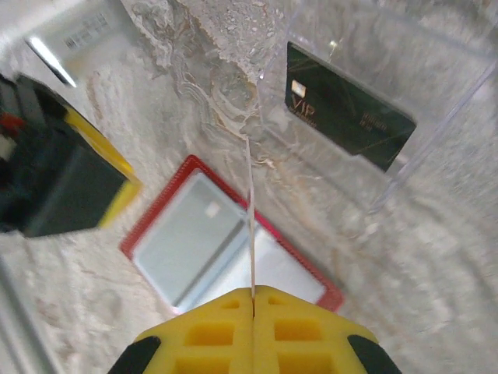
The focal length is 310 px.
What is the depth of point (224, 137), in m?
0.247
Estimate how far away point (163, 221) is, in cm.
24.8
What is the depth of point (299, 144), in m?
0.223
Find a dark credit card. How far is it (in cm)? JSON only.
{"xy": [346, 109], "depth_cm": 17.5}
